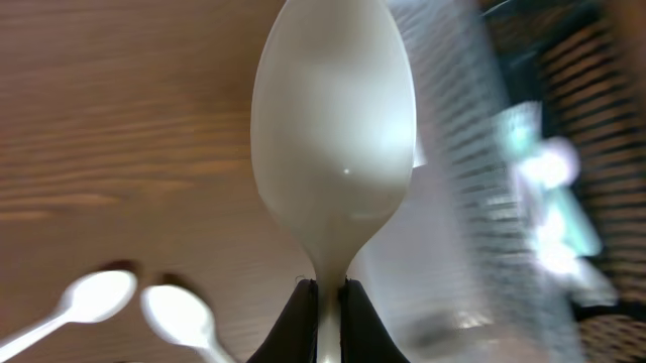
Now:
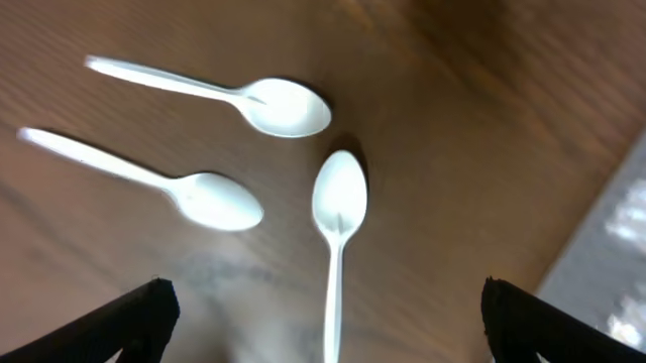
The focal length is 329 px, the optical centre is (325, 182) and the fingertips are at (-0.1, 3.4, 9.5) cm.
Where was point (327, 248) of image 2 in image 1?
[199, 353]
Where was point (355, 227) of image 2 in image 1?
[209, 327]
